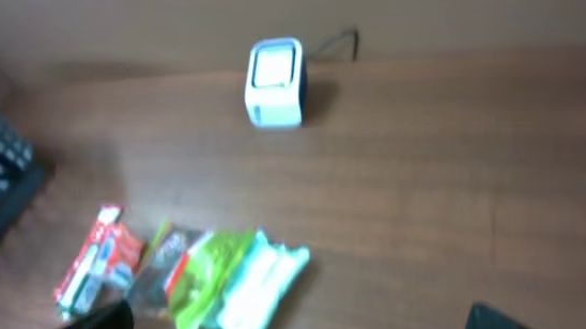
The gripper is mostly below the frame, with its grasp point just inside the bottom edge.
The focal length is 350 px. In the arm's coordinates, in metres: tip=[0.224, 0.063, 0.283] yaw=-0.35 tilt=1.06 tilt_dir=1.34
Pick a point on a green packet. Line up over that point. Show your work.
Green packet: pixel (212, 265)
Where the gripper would land: below the picture
Gap right in the picture ≈ -0.162 m
Gap up in the picture ≈ 0.141 m
Picture right, in the arm's axes = (cos(yaw), sin(yaw)) = (cos(-0.35), sin(-0.35)) = (0.939, -0.343)
Picture up, in the arm's axes = (-sin(yaw), cos(yaw)) = (0.343, 0.939)
Move = gap right · picture right + gap up · picture up = -0.162 · (0.939, -0.343) + 0.141 · (0.343, 0.939) = (-0.104, 0.188) m
New position = tip + move = (0.224, 0.063) + (-0.104, 0.188) = (0.120, 0.251) m
Length of the move = √((-0.104)² + 0.188²) = 0.215 m
Already lined up (within 0.02 m)? 0.215 ≥ 0.02, so no
